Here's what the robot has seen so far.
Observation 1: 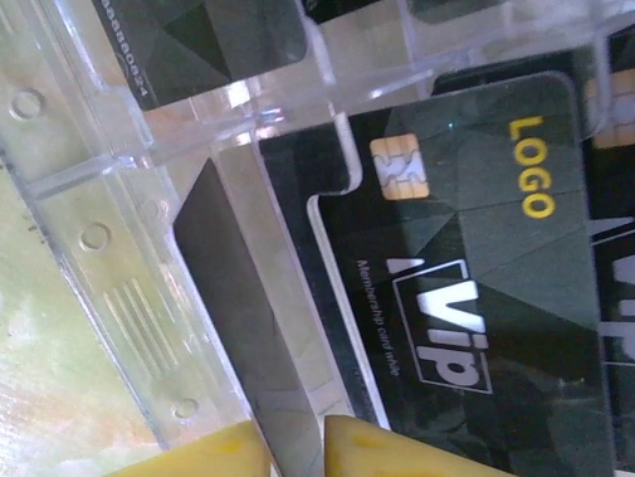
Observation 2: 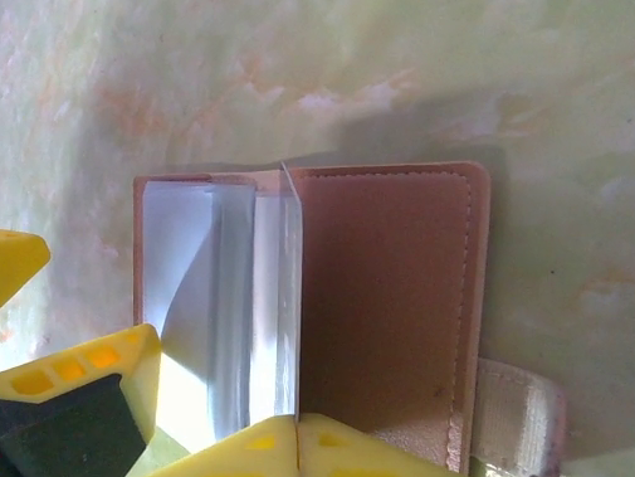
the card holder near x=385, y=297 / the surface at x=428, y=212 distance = 0.9 inches
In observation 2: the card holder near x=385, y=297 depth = 4.7 inches
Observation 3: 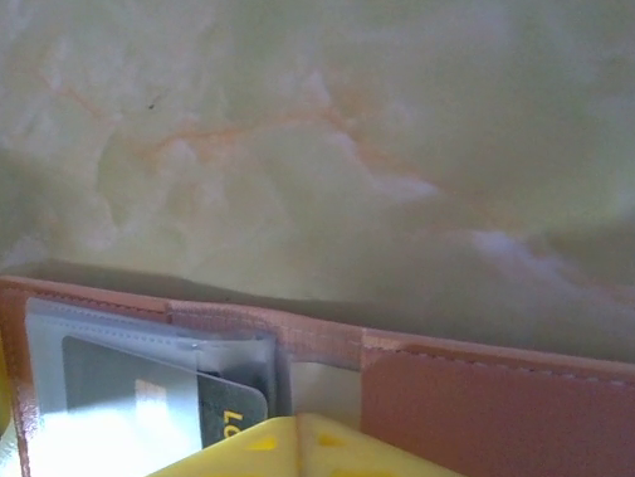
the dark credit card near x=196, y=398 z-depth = 4.1 inches
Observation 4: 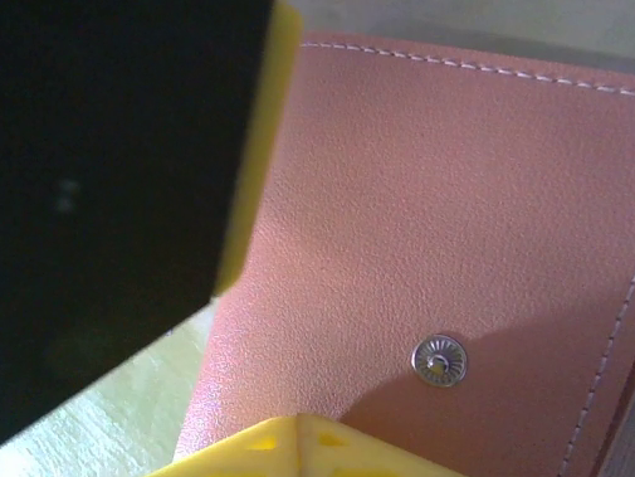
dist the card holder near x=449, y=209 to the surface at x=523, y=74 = 1.0 inches
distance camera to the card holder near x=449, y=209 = 3.5 inches
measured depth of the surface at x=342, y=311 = 3.8 inches
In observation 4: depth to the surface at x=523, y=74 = 3.4 inches
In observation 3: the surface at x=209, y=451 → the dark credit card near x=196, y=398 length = 1.2 inches
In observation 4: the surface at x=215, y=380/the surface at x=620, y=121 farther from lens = the surface at x=215, y=380
